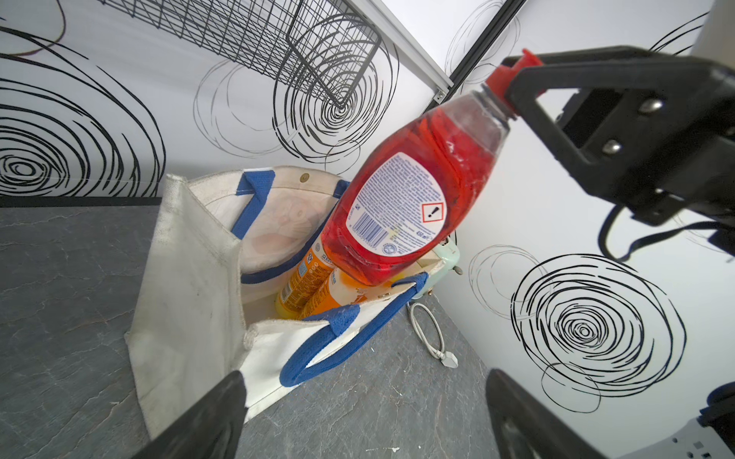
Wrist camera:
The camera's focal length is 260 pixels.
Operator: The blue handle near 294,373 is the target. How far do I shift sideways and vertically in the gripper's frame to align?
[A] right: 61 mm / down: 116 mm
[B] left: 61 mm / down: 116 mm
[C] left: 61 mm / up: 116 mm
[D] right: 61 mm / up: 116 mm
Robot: B
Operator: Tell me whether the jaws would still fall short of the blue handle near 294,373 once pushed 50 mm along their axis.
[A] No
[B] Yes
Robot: B
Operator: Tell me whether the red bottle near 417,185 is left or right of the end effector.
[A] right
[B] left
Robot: A
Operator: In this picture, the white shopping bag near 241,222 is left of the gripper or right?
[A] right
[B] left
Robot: B
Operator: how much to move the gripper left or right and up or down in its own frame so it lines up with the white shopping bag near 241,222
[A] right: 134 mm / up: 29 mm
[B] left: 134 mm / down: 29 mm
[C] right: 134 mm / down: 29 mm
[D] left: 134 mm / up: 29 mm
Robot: B
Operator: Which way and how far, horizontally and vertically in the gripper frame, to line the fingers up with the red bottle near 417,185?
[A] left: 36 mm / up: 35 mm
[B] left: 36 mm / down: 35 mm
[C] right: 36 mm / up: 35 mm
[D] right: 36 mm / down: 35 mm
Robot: C
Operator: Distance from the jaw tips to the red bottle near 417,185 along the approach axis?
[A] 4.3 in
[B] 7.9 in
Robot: A
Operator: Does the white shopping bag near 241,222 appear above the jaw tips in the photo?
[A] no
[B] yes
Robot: B
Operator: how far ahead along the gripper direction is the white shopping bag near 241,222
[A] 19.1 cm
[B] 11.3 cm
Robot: A
